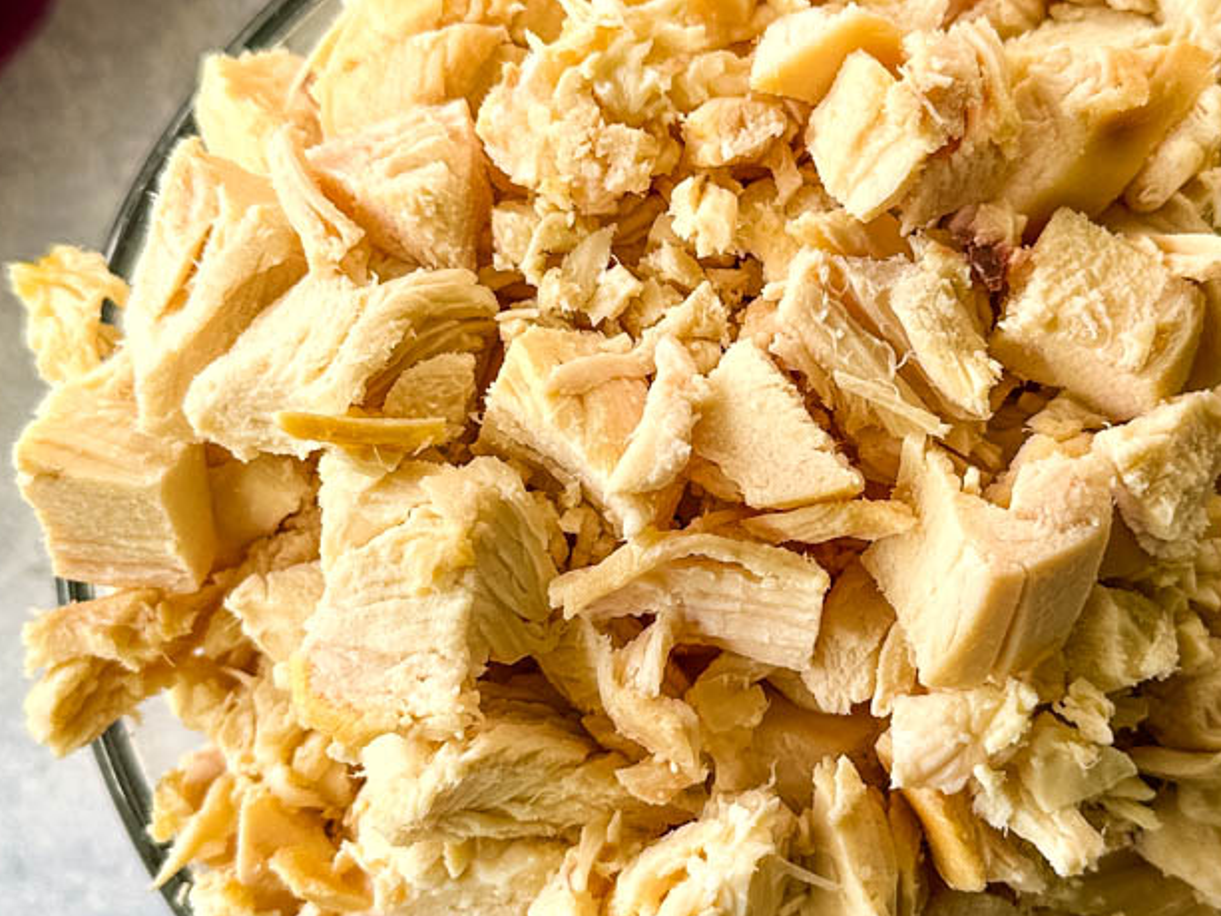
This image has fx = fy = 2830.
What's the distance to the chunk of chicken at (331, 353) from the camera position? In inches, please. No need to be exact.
~11 in.
